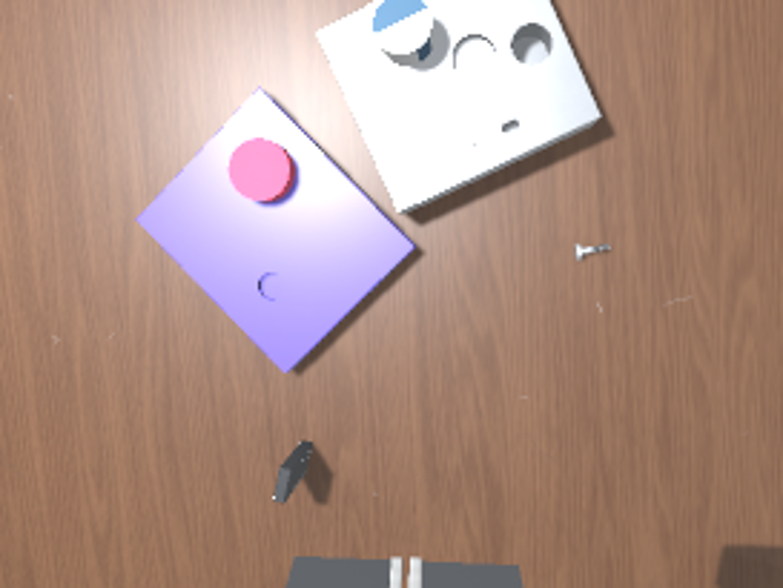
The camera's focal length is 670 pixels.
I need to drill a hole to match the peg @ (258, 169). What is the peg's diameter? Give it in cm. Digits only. 3.9
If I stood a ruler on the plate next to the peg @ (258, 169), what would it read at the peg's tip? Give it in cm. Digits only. 1.4
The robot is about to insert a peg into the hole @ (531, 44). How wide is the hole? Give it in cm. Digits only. 2.4
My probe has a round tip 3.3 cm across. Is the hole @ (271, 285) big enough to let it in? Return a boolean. false
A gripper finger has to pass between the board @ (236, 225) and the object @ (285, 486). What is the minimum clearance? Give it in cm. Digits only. 5.0
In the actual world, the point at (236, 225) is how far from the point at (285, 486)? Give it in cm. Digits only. 16.7
